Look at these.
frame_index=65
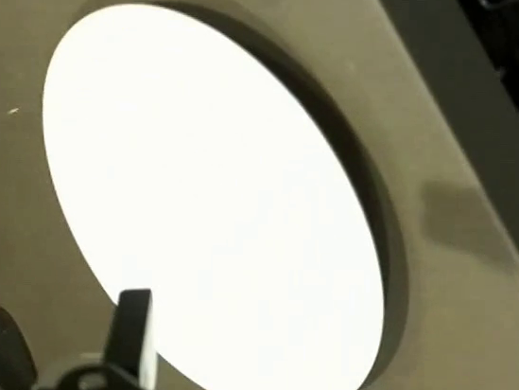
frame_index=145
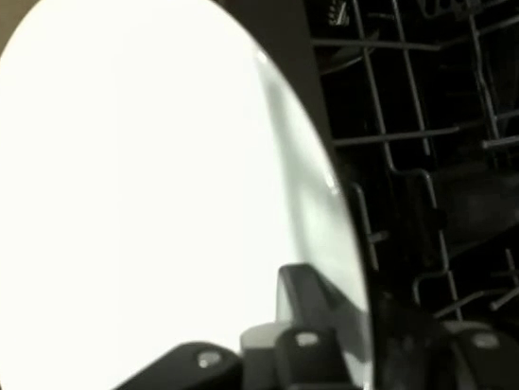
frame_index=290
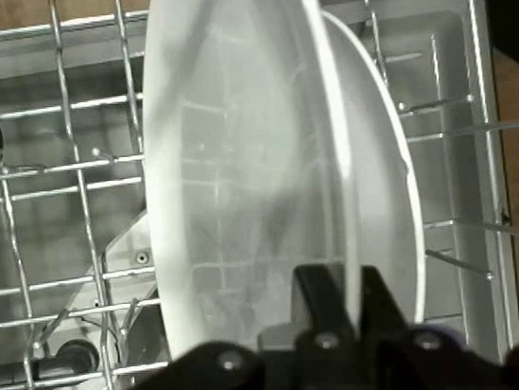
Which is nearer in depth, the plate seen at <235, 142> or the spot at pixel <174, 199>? the plate seen at <235, 142>
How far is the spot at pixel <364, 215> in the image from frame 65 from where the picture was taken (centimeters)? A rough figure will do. ~24 cm
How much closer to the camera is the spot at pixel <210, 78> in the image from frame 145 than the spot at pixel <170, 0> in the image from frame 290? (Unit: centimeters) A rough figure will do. 7 cm
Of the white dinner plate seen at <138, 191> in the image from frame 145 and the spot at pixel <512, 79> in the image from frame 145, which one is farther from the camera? the spot at pixel <512, 79> in the image from frame 145
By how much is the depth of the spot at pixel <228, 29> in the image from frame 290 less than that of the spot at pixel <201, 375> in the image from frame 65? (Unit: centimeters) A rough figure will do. 13 cm
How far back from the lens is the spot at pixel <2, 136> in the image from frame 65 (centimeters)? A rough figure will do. ~43 cm
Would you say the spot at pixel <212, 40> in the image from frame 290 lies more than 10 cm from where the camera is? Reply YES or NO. YES
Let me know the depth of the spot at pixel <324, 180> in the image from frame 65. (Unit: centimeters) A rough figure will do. ~25 cm
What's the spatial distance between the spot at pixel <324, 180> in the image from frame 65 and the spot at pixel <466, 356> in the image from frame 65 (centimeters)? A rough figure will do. ~8 cm
